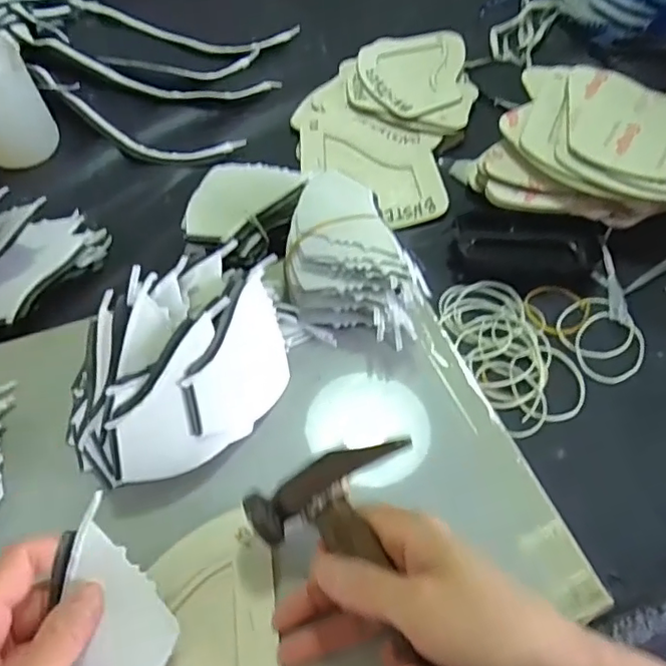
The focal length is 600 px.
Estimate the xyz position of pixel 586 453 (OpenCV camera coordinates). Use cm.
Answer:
(16.3, 7.8, 38.7)

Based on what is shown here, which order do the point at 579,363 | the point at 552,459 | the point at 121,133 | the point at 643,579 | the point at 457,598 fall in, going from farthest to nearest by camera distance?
the point at 121,133, the point at 579,363, the point at 552,459, the point at 643,579, the point at 457,598

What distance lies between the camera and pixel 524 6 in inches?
25.37

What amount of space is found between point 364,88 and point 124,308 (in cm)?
32.9

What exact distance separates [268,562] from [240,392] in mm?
98

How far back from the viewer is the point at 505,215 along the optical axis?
48.4cm

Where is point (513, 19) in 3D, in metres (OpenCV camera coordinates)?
(0.192, -0.334, 0.642)

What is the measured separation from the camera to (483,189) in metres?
0.495

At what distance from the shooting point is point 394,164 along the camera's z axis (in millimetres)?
515

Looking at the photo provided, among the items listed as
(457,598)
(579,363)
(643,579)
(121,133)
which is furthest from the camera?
(121,133)

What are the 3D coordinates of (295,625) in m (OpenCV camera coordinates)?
(-0.019, 0.147, 0.303)

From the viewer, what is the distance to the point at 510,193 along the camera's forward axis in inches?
18.89

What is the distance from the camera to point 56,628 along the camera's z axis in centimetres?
26.4

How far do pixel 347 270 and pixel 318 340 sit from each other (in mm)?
56

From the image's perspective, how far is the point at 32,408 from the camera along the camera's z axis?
377mm

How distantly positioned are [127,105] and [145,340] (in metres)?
0.314

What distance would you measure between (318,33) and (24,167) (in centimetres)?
33.8

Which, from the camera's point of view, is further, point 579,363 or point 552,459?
point 579,363

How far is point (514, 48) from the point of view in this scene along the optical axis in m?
0.622

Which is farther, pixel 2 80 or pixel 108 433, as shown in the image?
pixel 2 80

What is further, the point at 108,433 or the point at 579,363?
the point at 579,363

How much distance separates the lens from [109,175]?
52.6 centimetres

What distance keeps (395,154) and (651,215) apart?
0.699ft
